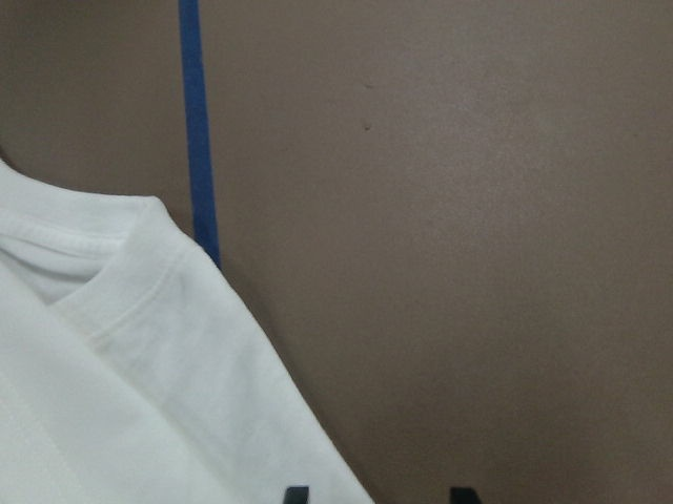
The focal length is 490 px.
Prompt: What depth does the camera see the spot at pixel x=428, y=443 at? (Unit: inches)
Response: 6.6

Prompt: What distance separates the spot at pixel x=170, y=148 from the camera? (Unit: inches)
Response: 8.5

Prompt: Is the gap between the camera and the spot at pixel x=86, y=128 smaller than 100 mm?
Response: No

